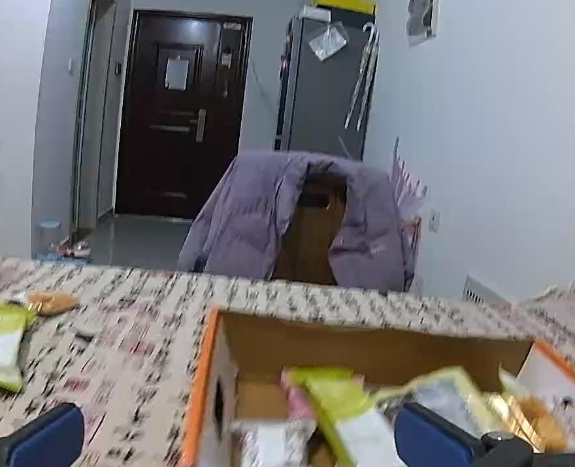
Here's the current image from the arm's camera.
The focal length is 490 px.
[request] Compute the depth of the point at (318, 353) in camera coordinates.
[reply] 0.43 metres.
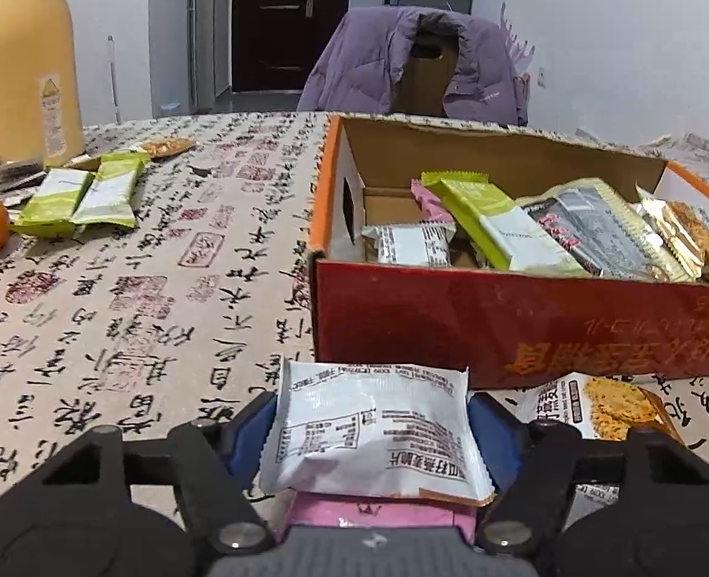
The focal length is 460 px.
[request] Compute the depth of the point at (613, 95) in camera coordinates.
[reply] 1.24 metres.
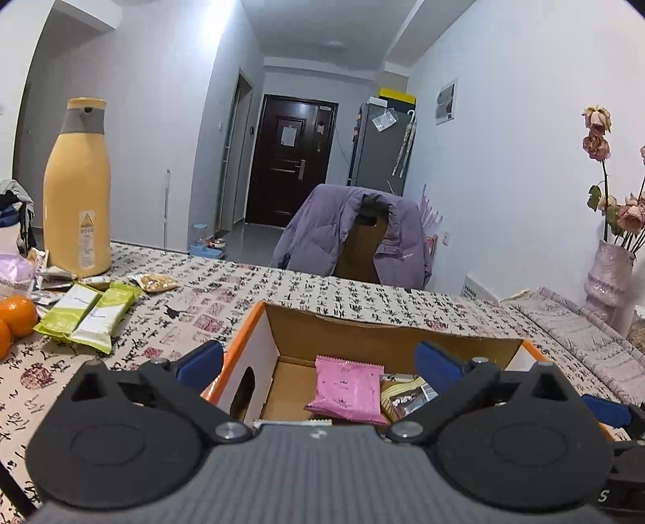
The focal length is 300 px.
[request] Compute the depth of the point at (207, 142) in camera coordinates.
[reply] 2.56 metres.
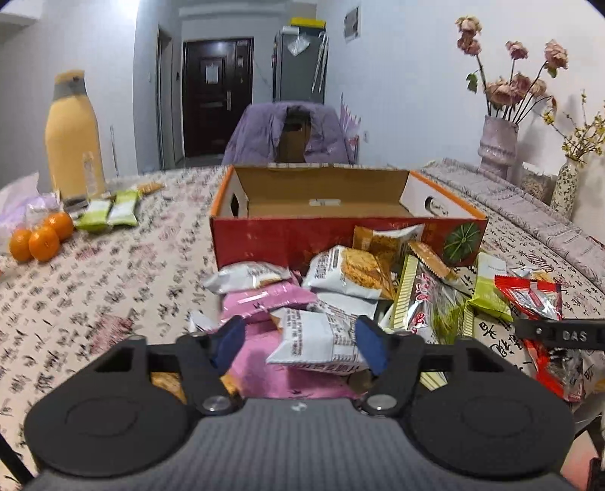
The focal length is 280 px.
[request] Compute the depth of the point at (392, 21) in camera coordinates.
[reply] 1.29 metres.
